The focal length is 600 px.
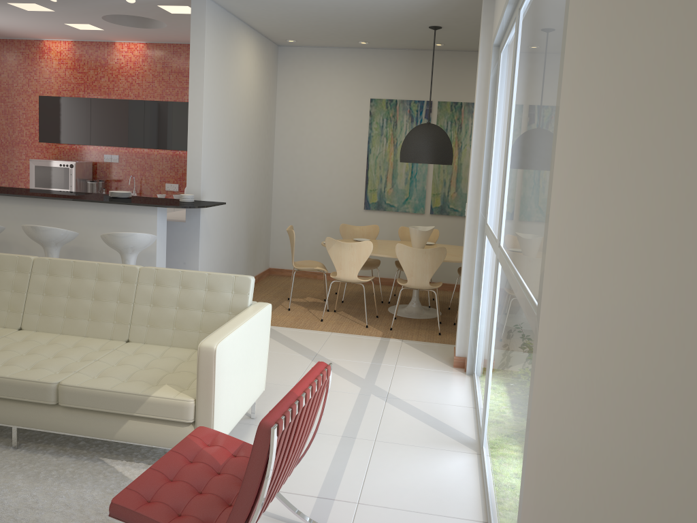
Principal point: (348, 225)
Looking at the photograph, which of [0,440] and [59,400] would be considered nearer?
[59,400]

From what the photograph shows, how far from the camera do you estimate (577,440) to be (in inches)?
41.1

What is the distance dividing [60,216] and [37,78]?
4.33m

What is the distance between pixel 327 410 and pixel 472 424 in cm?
97

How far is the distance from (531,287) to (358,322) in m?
4.35

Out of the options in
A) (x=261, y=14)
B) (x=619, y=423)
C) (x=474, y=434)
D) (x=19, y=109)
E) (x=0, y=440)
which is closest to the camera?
(x=619, y=423)

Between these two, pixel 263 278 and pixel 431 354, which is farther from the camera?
pixel 263 278

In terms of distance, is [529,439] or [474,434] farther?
[474,434]

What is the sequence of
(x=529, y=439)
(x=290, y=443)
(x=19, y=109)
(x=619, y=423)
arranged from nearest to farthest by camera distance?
1. (x=619, y=423)
2. (x=529, y=439)
3. (x=290, y=443)
4. (x=19, y=109)

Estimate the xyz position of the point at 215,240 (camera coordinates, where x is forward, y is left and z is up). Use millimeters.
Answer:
(6513, 1438, -153)

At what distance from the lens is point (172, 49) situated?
8.53m

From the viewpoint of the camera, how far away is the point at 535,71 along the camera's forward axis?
8.23 ft

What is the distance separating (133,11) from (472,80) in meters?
4.20

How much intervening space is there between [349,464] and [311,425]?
0.88 m

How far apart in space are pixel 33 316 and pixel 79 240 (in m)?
1.68

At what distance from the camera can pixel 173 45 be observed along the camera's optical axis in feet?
28.0

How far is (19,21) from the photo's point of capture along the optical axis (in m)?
7.61

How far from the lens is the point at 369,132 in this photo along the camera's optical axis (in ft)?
26.8

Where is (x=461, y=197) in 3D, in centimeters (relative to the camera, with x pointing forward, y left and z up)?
(805, -150, 38)

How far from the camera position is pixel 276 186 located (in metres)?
8.48

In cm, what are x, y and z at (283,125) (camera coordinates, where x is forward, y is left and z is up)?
(837, 90, 139)

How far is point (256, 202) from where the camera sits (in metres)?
7.83

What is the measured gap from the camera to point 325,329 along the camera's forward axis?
6075 mm
